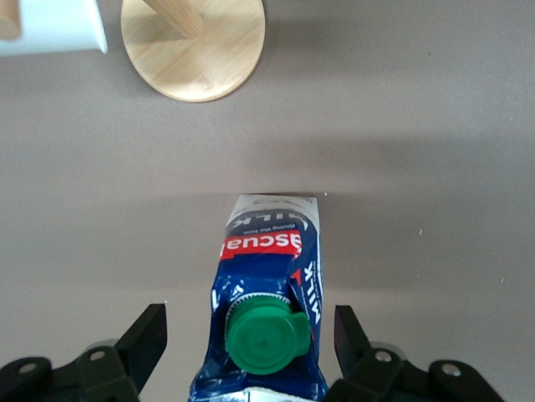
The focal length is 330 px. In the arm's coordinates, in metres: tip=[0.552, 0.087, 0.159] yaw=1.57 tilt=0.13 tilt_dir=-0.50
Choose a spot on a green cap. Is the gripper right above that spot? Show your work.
Green cap: pixel (266, 334)
Where the gripper would land: (249, 327)
Gap right in the image ≈ 0.011 m
Gap up in the image ≈ 0.016 m (as if seen from straight overhead; perspective puts the point's pixel below the landing spot)
Image right, in the arm's axes = (cos(yaw), sin(yaw)) = (cos(1.57), sin(1.57)) = (0.001, 1.000)
Image up, in the arm's axes = (-sin(yaw), cos(yaw)) = (-1.000, 0.001)
Move = gap right × image right + gap up × image up = 0.011 × (0.001, 1.000) + 0.016 × (-1.000, 0.001) = (-0.016, 0.011) m
Goal = tip + move = (0.552, 0.087) + (-0.016, 0.011) = (0.536, 0.098) m
Distance to move = √((-0.016)² + 0.011²) = 0.019 m
Lined up (within 0.02 m)? 0.019 < 0.02, so yes
